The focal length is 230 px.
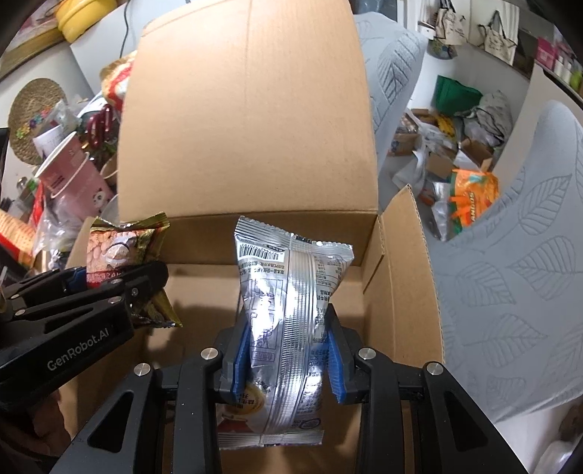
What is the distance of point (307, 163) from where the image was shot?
0.483ft

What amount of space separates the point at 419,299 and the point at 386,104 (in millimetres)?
263

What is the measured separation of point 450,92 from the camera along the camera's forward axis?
1.132 metres

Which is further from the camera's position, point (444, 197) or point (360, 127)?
point (444, 197)

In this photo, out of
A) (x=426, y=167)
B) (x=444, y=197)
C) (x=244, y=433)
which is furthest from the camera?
(x=426, y=167)

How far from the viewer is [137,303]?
0.381 ft

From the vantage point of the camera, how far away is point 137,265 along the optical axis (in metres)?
0.122

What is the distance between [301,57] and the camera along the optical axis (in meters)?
0.132

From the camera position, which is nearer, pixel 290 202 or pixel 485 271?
pixel 290 202

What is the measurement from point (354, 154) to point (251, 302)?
4.40 inches

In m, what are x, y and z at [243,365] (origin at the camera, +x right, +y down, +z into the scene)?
(-0.018, 0.047, 0.075)

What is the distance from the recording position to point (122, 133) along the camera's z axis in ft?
0.530

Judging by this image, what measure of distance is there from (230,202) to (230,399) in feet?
0.424

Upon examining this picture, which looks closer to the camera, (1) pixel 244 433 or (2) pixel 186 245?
(1) pixel 244 433

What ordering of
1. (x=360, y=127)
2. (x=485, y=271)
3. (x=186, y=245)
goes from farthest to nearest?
(x=485, y=271) → (x=186, y=245) → (x=360, y=127)

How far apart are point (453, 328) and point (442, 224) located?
761 millimetres

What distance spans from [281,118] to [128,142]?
14.6 cm

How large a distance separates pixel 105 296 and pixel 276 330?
0.277ft

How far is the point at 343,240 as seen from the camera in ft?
0.586

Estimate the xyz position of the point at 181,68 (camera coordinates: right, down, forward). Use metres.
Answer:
(-0.094, -0.149, 0.144)

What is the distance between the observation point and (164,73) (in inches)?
5.76

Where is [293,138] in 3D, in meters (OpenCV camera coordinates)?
(0.002, -0.066, 0.145)

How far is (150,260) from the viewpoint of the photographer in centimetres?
13.3
